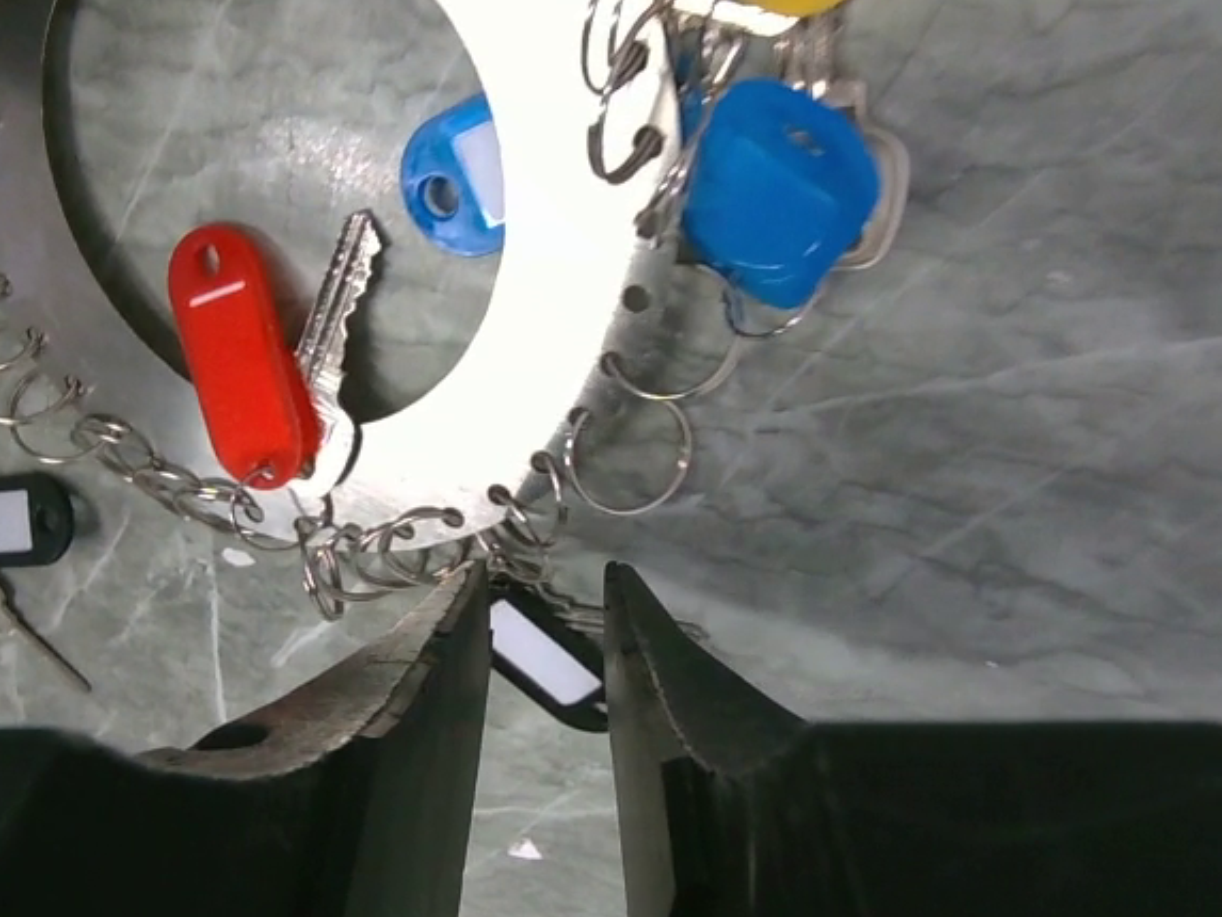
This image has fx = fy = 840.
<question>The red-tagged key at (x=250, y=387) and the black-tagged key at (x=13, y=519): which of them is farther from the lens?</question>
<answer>the black-tagged key</answer>
